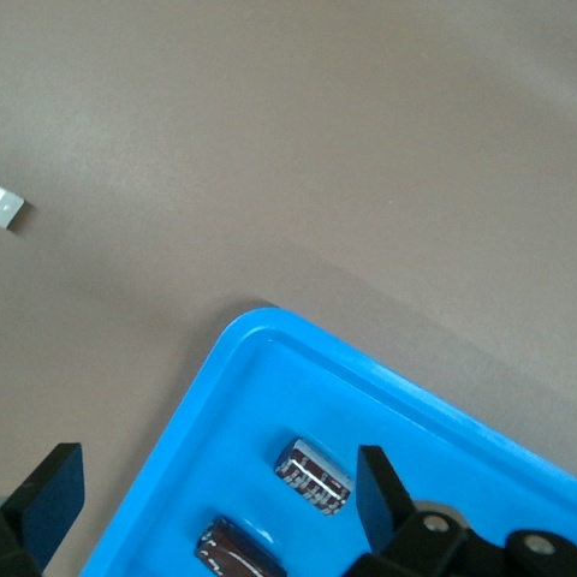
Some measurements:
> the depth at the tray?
32.8 centimetres.
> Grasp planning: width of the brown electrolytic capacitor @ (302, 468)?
2.8 centimetres.
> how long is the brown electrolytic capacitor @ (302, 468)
4.9 centimetres.
